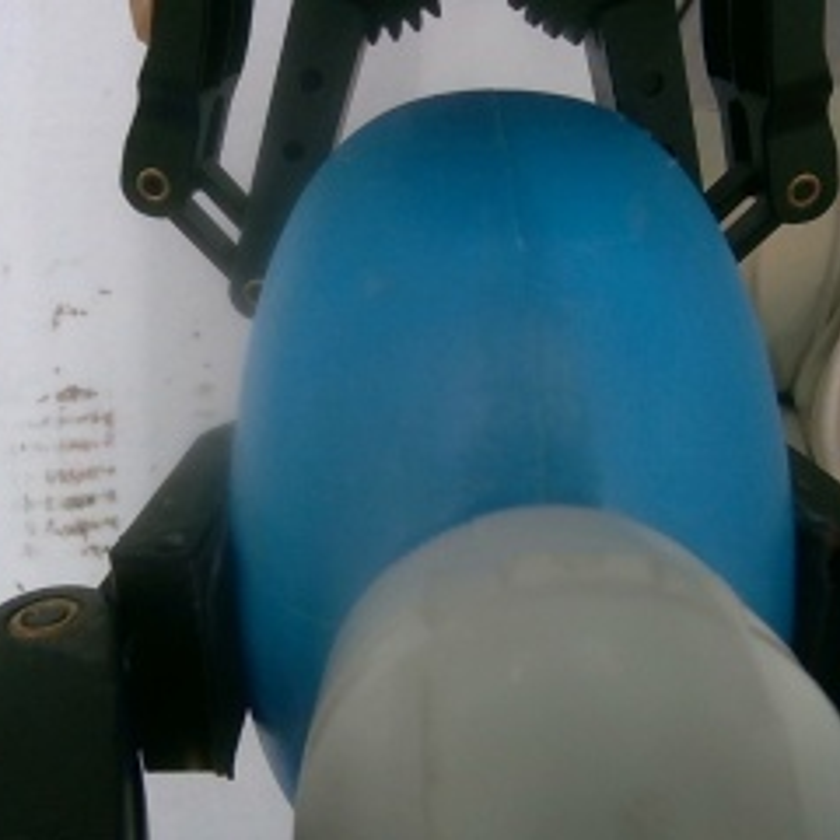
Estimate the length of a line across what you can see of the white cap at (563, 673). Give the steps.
True size ~ 3.5 cm
Endpoints: (330, 673), (803, 673)
Size in the image = 803 - 330 = 473 px
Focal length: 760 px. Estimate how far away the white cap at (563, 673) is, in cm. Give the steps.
Distance = focal length * true size / size in the image = 760 * 3.5 / 473 = 5.6 cm
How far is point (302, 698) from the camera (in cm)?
7.6
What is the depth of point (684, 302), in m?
0.08
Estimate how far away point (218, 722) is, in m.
0.08
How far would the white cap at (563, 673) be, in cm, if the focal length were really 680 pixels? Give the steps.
Distance = focal length * true size / size in the image = 680 * 3.5 / 473 = 5.0 cm
